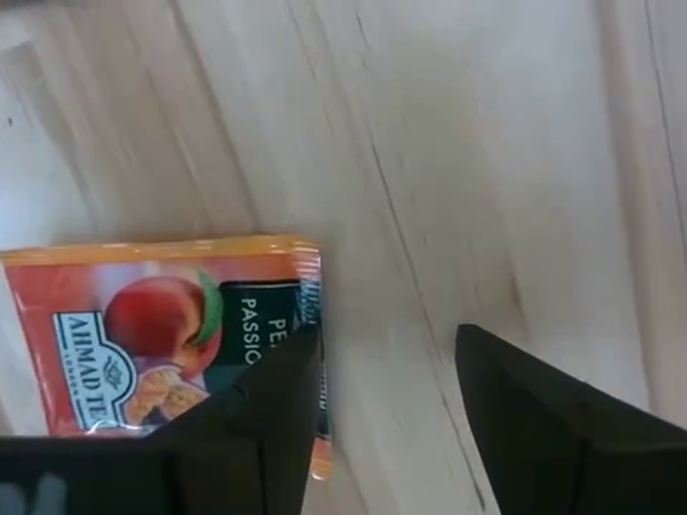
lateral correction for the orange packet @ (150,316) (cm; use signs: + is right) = -6
